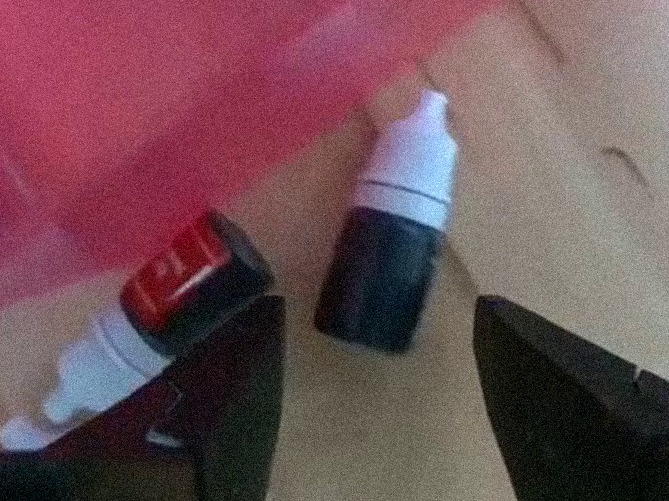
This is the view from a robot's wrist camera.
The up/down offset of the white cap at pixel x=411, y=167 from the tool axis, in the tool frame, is 27 millimeters up.
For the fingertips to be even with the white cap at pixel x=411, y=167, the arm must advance 14 millimeters.
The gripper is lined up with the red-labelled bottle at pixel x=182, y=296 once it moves 38 millimeters to the left and 7 millimeters up.
